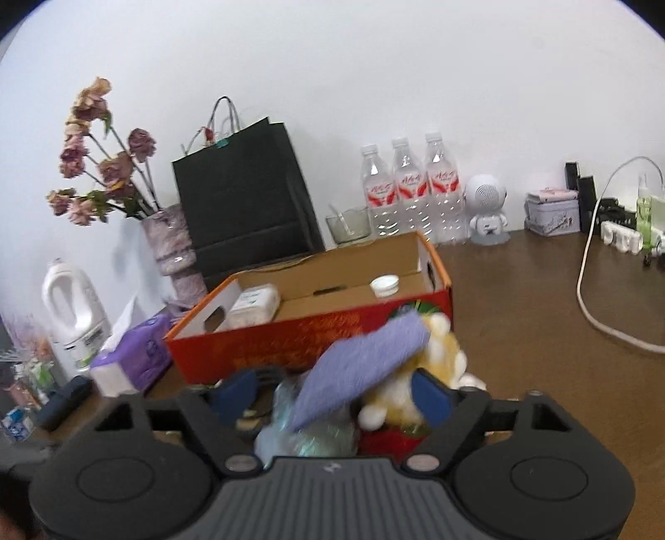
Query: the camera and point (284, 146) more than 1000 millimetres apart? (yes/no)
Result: No.
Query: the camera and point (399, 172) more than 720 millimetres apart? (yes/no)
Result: No.
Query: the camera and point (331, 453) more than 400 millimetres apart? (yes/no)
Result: No.
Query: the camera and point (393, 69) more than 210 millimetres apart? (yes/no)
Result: Yes.
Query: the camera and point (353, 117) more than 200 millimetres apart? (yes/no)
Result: Yes.
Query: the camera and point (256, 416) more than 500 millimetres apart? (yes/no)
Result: No.
